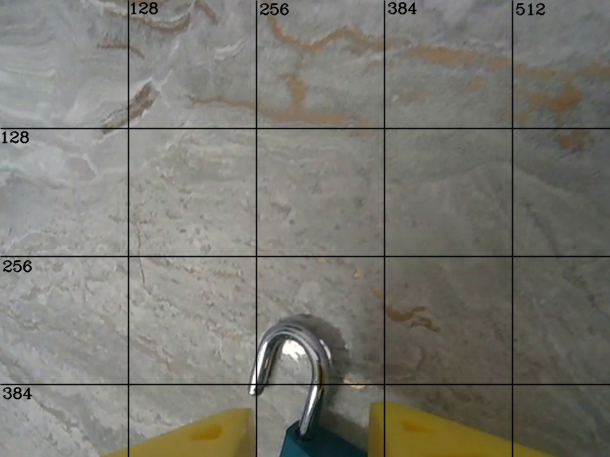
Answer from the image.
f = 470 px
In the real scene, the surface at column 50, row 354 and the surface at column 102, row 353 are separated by 0.03 m, point to point.
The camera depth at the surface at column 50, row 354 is 0.17 m.
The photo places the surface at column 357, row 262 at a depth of 0.10 m.
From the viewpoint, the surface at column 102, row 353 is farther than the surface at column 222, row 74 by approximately 0.04 m.
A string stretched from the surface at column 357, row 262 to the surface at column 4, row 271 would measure 0.14 m.
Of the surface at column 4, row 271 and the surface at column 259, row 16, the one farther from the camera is the surface at column 4, row 271.
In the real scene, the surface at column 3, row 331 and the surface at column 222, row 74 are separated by 0.14 m, point to point.
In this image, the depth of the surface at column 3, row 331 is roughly 0.18 m.
